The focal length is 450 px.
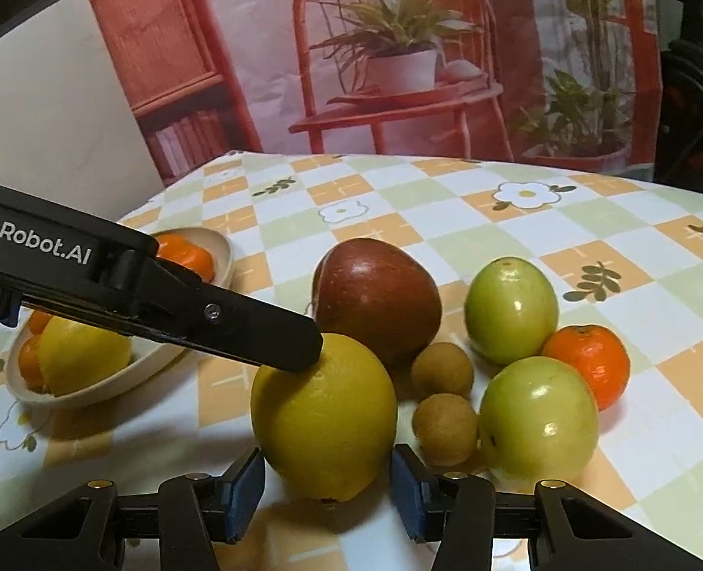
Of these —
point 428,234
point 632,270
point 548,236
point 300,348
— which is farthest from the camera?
point 428,234

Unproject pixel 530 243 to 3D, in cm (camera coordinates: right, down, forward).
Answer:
(12.0, -3.1, 28.3)

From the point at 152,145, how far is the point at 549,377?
837 mm

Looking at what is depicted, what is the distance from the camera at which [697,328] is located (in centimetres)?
18.9

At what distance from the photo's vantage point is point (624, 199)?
315 mm

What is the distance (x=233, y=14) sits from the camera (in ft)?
2.252

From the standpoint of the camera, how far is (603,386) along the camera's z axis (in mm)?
151

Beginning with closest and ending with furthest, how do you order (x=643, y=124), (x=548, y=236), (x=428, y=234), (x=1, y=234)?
(x=1, y=234), (x=548, y=236), (x=428, y=234), (x=643, y=124)

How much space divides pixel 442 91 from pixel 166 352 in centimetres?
81.0

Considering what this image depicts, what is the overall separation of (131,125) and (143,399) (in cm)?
101.1

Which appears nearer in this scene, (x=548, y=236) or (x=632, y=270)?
(x=632, y=270)

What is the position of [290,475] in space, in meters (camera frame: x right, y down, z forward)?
(-0.019, 0.059, 0.130)

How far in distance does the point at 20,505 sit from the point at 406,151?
34.80 inches

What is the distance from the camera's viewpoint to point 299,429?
0.417 feet

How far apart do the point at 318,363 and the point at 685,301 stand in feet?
0.714

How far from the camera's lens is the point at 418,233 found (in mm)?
320

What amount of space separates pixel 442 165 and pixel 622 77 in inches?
32.91

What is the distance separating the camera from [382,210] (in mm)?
364

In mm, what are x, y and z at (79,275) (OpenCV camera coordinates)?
(-59, -4, 84)

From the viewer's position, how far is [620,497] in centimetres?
13.2

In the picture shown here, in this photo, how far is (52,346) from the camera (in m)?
0.210

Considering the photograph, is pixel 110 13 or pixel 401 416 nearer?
pixel 401 416
